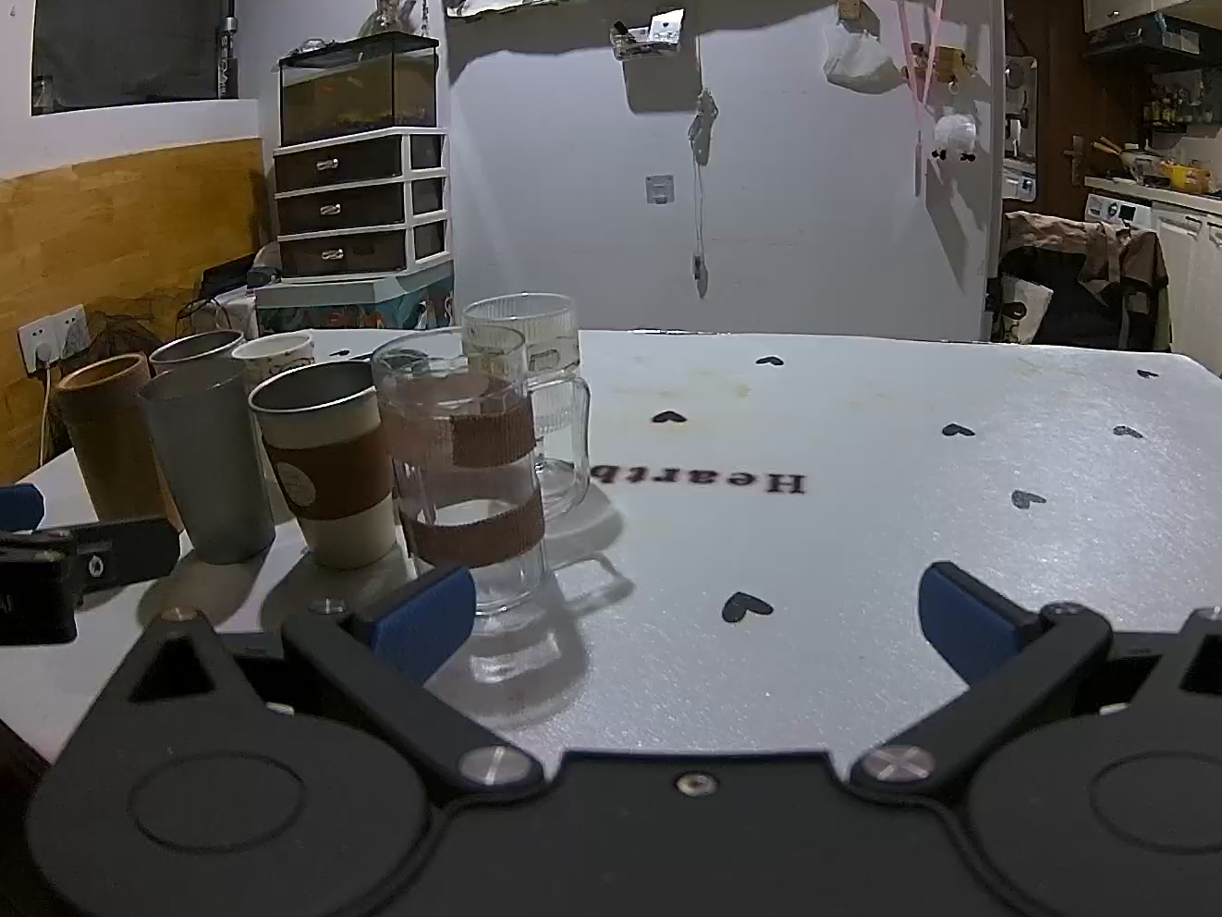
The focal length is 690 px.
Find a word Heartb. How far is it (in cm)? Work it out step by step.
Location: (777, 483)
Edge pixels: (590, 473), (804, 484)
Apparent size = sqrt((804 - 590)**2 + (484 - 473)**2) = 214 px
Real size ~ 14.6 cm
Depth = focal length * real size / apparent size = 690 * 14.6 / 214 = 47.1 cm
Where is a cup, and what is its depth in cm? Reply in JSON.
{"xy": [315, 412], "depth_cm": 30.8}
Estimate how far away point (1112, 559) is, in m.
0.346
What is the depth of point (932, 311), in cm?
134.6
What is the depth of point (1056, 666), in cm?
7.2
